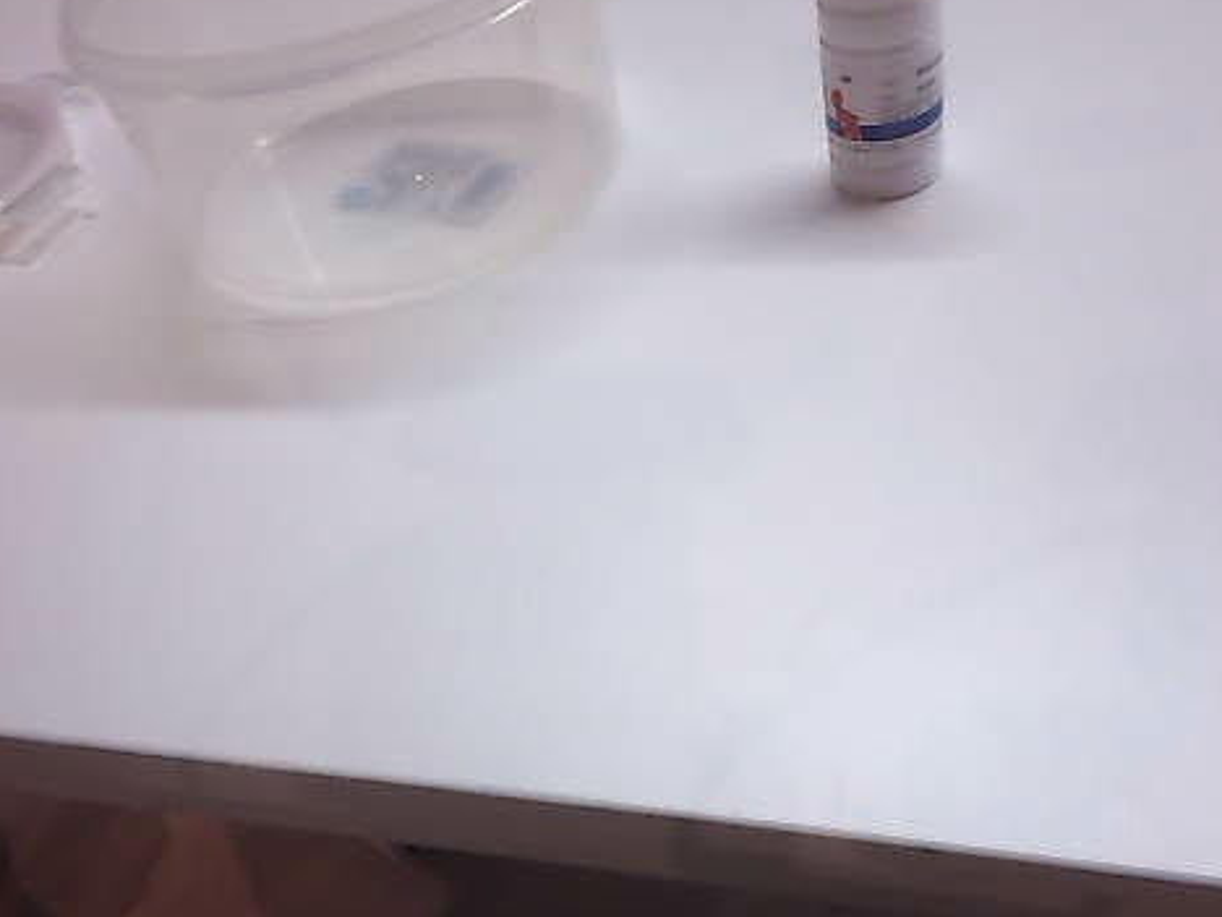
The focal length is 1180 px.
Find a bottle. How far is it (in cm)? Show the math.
Pixel: (878, 79)
Endpoints: (823, 82), (943, 76)
Span in the image = √((943 - 823)² + (82 - 76)²) = 120 px
Real span ≈ 3.2 cm
Distance from the camera = focal length · real span / span in the image = 1180 · 3.2 / 120 = 31.5 cm
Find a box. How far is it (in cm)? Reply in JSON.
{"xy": [364, 129], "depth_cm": 30.9}
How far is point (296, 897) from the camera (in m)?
1.071
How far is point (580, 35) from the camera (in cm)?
33.3
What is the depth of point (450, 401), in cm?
30.9
